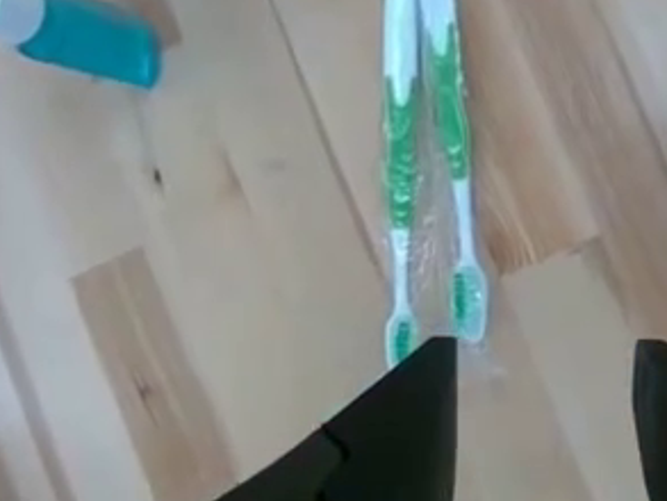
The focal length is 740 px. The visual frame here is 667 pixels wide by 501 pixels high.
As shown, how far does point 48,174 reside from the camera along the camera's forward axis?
35.6cm

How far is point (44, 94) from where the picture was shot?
35.6 centimetres

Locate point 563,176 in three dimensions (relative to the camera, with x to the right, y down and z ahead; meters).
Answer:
(0.092, -0.030, 0.285)

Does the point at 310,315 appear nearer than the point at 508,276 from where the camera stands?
No

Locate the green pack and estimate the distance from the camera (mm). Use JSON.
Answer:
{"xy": [426, 126], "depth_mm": 299}

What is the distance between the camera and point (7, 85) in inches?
14.25

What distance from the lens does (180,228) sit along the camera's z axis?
0.337 meters

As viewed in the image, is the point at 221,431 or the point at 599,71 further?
the point at 221,431

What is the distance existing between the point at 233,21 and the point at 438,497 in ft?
0.912

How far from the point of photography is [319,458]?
71 millimetres

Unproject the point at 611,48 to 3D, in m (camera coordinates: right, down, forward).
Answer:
(0.110, -0.080, 0.278)

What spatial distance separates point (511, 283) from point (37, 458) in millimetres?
226

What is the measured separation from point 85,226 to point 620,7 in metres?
0.247

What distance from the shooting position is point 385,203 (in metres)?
0.307

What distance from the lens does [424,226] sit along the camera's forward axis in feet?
0.986

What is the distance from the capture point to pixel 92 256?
351 millimetres

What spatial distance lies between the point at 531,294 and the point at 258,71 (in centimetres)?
14.9
